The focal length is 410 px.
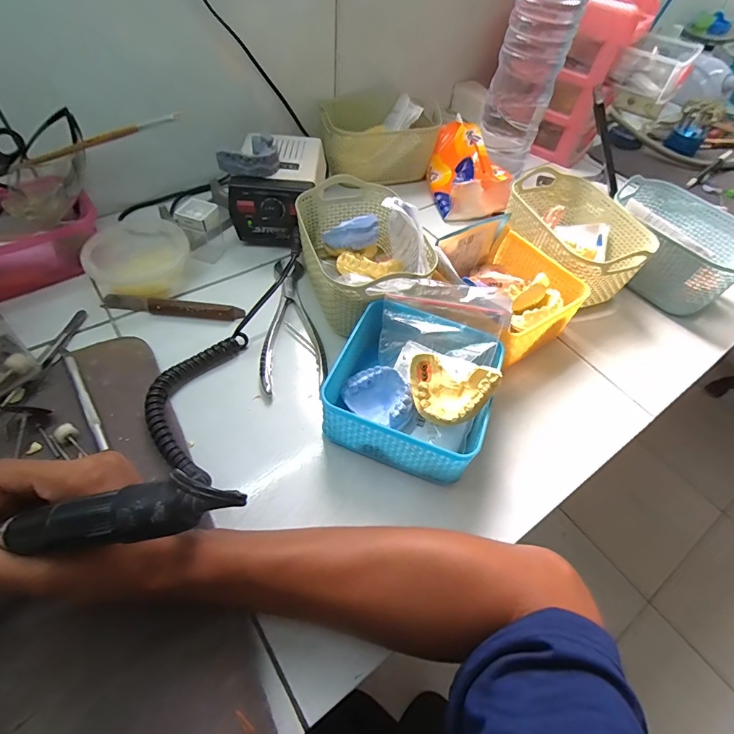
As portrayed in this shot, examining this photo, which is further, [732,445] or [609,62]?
[732,445]

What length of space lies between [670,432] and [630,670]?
740 millimetres

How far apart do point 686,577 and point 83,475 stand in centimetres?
142.5

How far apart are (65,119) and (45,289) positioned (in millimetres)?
174

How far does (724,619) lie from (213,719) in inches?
52.67

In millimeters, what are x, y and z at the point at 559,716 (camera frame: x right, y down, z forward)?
(89, 162, 188)

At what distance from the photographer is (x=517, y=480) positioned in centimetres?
36.0

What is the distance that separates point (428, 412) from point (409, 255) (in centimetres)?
20.2

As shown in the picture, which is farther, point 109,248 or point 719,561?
point 719,561

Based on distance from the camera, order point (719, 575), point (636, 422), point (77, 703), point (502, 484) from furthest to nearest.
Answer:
point (719, 575), point (636, 422), point (502, 484), point (77, 703)

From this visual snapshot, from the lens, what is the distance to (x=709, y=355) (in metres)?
0.462

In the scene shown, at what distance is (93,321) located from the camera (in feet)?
1.384

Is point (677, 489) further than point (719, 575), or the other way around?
point (677, 489)

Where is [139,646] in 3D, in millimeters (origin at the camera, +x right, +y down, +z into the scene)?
(-148, 182, 264)

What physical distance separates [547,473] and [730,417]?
151.8 centimetres

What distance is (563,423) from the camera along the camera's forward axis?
0.397m

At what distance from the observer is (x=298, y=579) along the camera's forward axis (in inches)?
9.83

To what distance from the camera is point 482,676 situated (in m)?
0.222

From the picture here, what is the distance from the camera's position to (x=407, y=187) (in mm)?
623

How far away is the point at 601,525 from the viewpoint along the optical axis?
1.156 meters

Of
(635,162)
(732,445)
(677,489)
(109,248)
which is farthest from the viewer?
(732,445)

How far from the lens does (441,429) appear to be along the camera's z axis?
34.6cm

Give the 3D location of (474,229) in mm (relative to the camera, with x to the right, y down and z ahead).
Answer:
(114, -145, 430)
